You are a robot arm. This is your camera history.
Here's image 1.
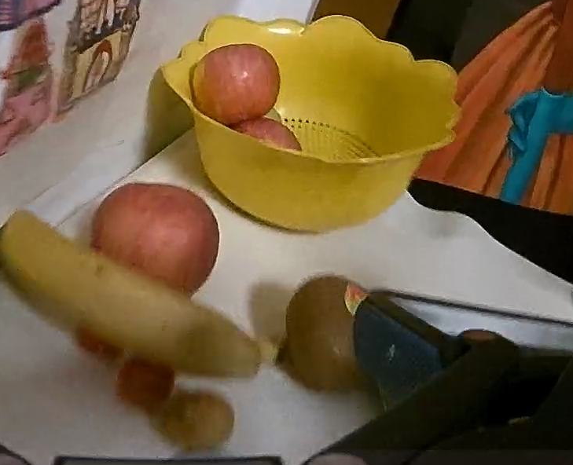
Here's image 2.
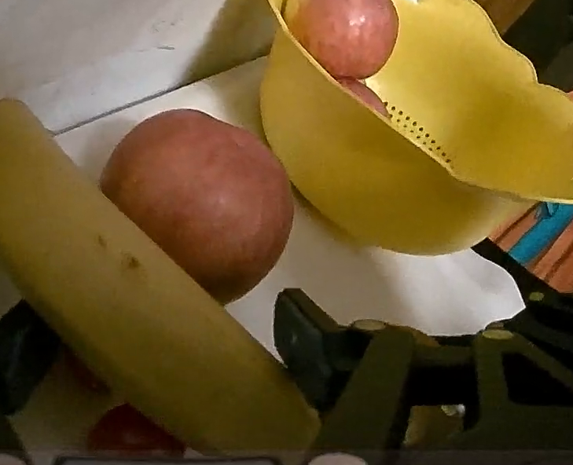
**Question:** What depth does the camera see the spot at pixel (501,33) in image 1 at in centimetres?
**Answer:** approx. 82.1 centimeters

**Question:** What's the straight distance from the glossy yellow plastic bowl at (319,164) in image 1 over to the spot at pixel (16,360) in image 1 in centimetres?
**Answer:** approx. 20.7 centimeters

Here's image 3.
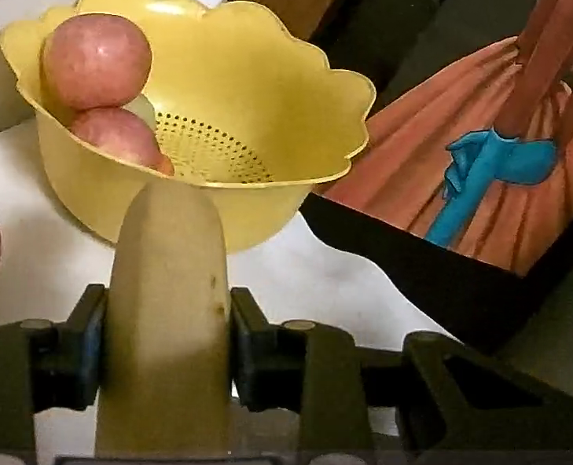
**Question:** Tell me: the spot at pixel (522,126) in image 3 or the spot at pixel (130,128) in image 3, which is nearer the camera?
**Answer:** the spot at pixel (130,128) in image 3

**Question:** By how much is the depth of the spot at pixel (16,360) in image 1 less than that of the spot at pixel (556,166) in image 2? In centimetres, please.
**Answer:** 9.0 centimeters

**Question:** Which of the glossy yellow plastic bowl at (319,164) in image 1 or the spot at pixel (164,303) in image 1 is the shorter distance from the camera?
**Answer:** the spot at pixel (164,303) in image 1

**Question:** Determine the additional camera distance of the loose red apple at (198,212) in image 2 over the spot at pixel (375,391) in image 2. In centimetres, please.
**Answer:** approx. 8.7 centimeters

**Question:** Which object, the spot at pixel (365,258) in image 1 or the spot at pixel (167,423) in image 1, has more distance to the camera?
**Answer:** the spot at pixel (365,258) in image 1

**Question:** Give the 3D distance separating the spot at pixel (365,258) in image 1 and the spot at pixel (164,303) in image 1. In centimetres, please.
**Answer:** approx. 24.8 centimeters

